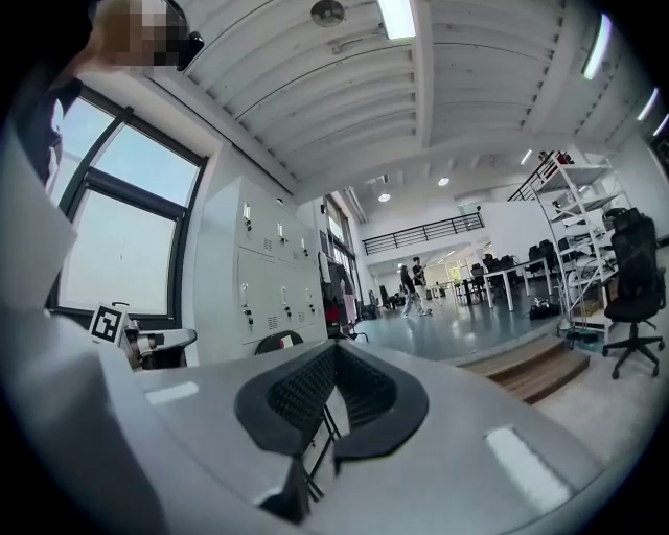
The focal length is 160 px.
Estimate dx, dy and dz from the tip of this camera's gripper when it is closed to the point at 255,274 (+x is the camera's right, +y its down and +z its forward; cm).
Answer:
(-40.9, 0.2, 63.4)

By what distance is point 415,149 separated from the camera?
5.221 feet

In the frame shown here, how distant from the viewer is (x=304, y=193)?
2.13 meters

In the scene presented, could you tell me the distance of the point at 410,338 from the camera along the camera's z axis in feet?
7.61

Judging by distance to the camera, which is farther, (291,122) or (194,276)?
(291,122)

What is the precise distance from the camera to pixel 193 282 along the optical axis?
74.3cm

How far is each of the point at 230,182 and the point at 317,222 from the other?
1866 mm

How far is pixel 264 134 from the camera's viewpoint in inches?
53.03

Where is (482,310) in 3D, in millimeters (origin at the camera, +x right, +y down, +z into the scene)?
(2951, 973, 2481)

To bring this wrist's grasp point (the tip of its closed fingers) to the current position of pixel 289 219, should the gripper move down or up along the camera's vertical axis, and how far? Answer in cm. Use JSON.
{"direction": "up", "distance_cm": 38.8}

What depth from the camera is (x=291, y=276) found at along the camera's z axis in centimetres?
103.9

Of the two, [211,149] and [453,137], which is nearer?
[211,149]

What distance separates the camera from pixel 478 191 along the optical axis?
14.447ft

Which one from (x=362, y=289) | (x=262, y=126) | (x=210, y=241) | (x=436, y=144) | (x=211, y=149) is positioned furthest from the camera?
(x=362, y=289)

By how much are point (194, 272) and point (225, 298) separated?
40.7cm

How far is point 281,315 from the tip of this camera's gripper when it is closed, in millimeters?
850

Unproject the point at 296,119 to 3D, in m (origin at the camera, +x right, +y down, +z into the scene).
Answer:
(-0.433, -1.492, 1.267)

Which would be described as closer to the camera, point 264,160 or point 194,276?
point 194,276

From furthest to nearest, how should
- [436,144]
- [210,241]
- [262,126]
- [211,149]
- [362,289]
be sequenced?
[362,289]
[436,144]
[262,126]
[211,149]
[210,241]

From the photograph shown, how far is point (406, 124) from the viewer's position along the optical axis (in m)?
1.42

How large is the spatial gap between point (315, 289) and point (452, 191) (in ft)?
20.46

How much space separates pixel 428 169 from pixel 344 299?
587.0 centimetres

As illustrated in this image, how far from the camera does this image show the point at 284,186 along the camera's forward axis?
195.9cm

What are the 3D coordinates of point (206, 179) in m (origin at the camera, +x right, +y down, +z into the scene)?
(-1.091, -0.699, 0.986)

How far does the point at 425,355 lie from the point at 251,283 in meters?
1.92

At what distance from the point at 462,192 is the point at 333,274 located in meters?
5.89

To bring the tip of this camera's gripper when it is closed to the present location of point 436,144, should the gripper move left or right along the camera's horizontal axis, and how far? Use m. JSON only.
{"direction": "right", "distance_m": 1.239}
